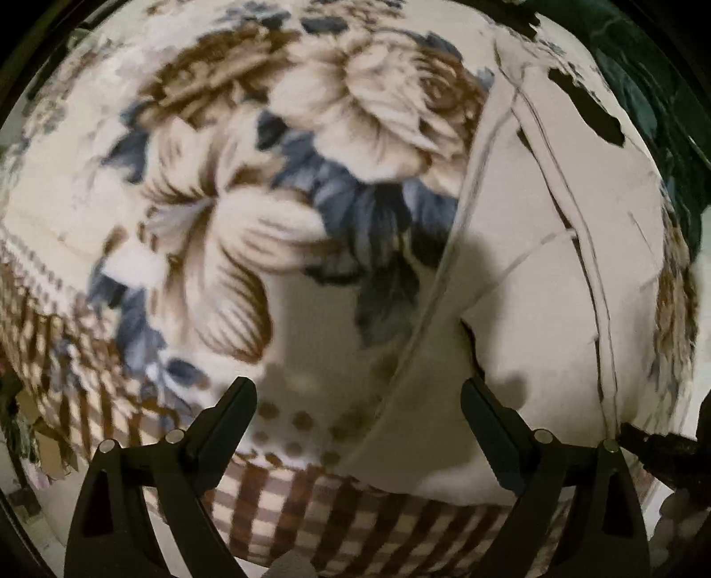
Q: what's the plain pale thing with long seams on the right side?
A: a piece of clothing
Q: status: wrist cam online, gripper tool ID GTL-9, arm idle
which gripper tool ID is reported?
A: GTL-9
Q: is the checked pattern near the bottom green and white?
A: no, it's brown and cream
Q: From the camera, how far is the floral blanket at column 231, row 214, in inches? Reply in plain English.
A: The camera's distance to the floral blanket at column 231, row 214 comes out to 5.9 inches.
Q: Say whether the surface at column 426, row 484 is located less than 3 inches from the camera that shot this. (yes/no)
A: No.
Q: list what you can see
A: floral blanket, beige garment, black gripper fingers
